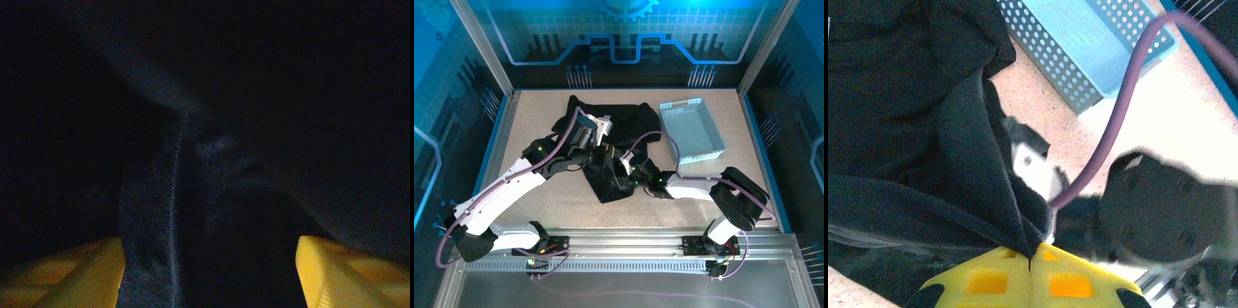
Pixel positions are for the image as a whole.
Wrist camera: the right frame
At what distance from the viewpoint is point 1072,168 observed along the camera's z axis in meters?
0.425

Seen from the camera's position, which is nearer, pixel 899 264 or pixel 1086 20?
pixel 899 264

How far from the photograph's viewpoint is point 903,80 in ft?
1.200

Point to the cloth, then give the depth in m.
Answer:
(1030,254), 0.078 m

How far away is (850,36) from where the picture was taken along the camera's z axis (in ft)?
1.144

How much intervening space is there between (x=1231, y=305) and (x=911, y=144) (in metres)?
0.351

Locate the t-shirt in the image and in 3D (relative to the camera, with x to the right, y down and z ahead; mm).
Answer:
[906,143], at (-159, -13, 340)

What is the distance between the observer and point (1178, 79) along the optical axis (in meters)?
0.567

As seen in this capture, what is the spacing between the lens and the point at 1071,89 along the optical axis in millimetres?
422

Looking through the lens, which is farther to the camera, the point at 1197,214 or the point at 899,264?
the point at 899,264

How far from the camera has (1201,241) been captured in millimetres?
136

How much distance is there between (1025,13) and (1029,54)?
0.068 metres

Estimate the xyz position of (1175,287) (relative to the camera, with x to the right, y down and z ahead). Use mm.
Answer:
(220, 206, 423)

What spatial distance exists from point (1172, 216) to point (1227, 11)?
637 mm

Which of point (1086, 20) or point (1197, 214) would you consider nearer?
point (1197, 214)

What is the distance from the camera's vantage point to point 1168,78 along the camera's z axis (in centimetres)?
55.7

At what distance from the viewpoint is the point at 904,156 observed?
0.330 meters

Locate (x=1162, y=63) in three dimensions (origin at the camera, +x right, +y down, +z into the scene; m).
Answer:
(0.264, -0.184, 0.565)

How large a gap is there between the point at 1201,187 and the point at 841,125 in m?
0.372
